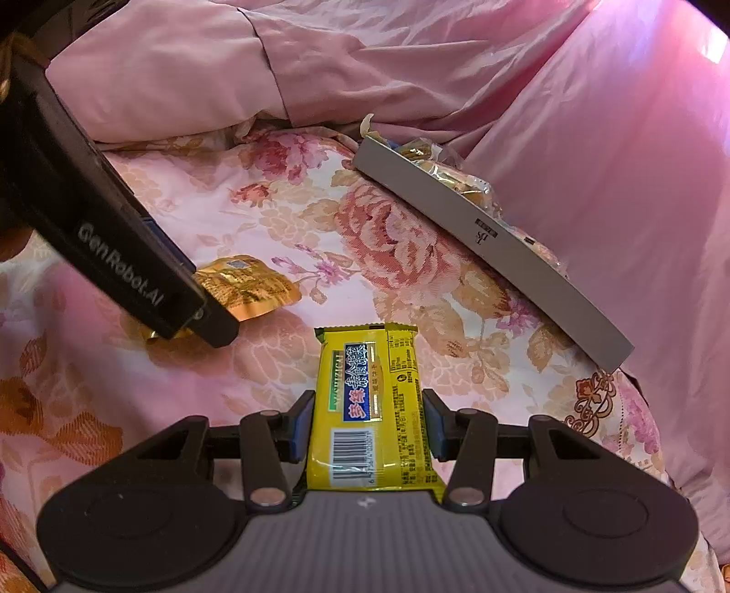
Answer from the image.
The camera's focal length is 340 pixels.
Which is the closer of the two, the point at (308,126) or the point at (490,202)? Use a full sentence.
For the point at (308,126) versus the point at (490,202), closer to the camera is the point at (490,202).

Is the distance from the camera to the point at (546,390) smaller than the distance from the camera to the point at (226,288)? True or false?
false

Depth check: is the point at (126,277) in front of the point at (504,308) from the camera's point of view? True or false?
true

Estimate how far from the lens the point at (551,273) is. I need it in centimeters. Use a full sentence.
In camera coordinates, the point at (551,273) has a depth of 26.1 centimeters.

